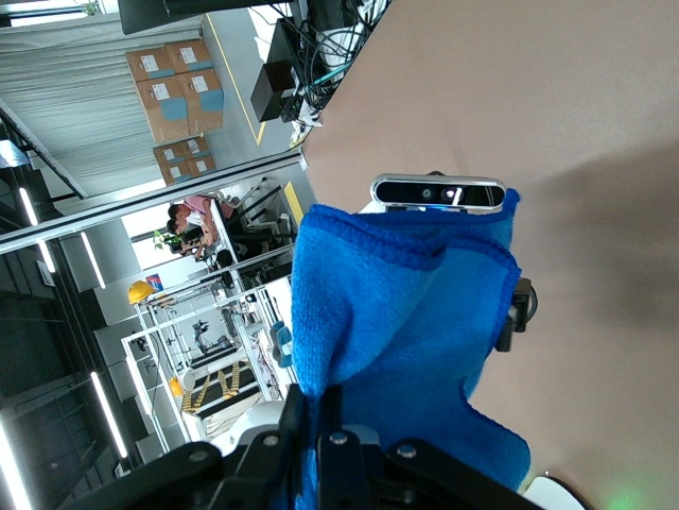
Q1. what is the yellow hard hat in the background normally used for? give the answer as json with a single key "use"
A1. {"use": "protecting the head from injury"}

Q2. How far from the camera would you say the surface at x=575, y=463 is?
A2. ~708mm

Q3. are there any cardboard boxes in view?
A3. yes, there are some stacked cardboard boxes in the background.

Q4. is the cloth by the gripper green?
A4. no, it's blue

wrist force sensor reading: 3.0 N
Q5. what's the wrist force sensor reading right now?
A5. 3.0 N

